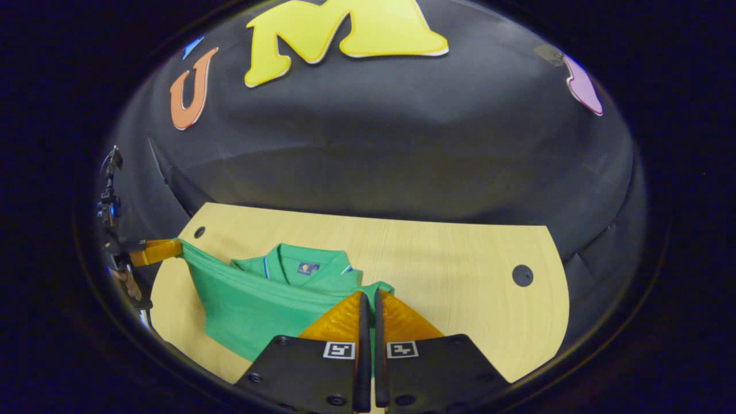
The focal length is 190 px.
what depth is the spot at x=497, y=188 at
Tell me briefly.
From where the picture was taken, the spot at x=497, y=188 is about 0.278 metres away.
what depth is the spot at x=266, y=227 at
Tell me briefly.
From where the picture was taken, the spot at x=266, y=227 is about 0.392 metres away.
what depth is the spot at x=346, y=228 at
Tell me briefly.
From where the picture was taken, the spot at x=346, y=228 is about 0.379 metres away.
